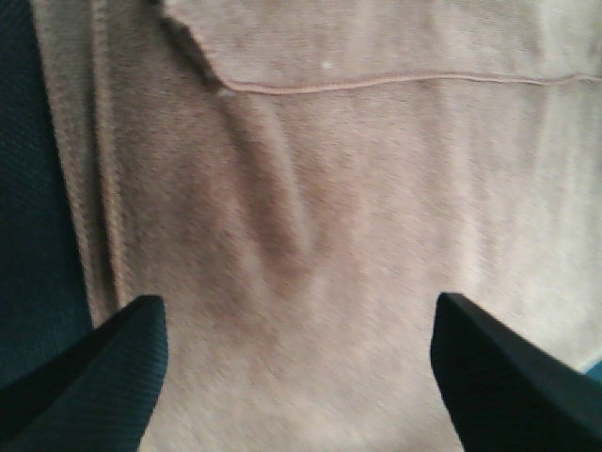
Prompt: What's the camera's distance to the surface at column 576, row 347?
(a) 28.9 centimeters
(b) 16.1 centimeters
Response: a

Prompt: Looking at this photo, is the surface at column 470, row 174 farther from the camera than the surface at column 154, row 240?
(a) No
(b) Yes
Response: b

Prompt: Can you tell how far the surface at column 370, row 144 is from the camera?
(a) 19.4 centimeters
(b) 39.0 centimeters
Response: a

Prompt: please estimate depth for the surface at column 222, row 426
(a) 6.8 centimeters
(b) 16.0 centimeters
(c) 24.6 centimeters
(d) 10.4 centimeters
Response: b

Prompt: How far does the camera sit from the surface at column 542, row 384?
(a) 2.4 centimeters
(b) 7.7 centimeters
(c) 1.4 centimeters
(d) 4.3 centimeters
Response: b

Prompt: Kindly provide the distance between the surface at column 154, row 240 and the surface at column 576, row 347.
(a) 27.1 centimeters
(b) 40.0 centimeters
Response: a

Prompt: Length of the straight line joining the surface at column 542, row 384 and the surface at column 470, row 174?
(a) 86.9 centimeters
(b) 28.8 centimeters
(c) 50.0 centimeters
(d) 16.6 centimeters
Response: d

